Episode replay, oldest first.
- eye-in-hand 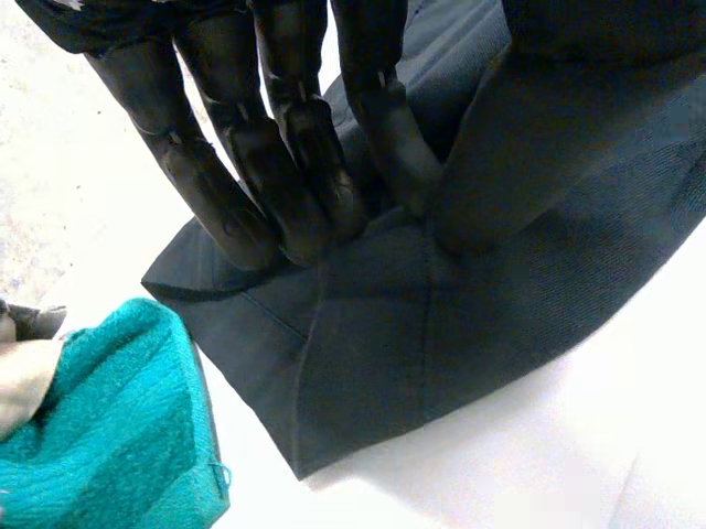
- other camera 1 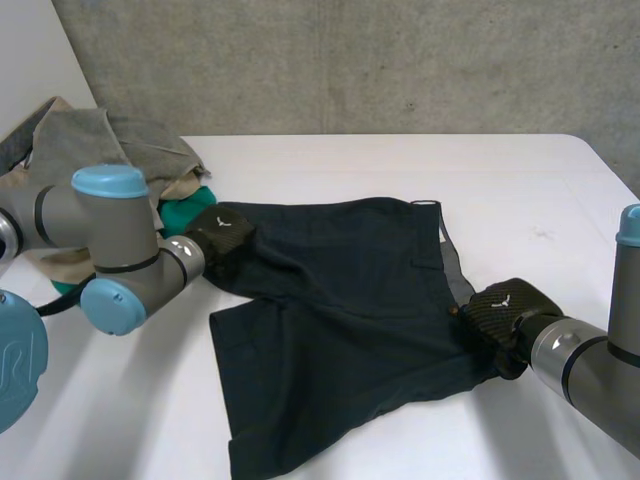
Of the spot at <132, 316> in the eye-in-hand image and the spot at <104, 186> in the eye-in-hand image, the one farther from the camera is the spot at <104, 186> in the eye-in-hand image.
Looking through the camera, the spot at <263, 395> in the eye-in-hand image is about 15.6 cm away.
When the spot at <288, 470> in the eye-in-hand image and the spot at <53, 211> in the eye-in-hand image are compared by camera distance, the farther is the spot at <53, 211> in the eye-in-hand image.
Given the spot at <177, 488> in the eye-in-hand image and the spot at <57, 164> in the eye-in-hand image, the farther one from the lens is the spot at <57, 164> in the eye-in-hand image.
